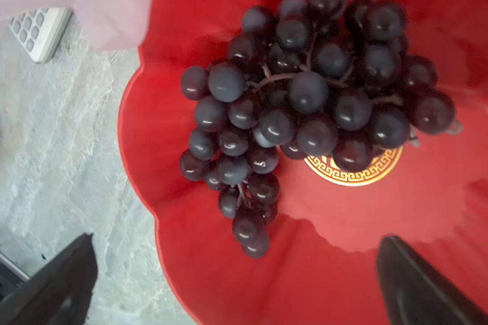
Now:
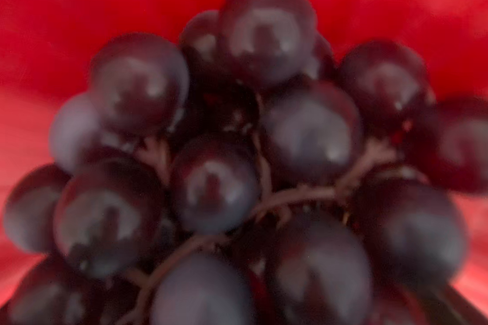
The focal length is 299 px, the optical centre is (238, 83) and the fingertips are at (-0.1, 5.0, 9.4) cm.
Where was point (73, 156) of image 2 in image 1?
[287, 14]
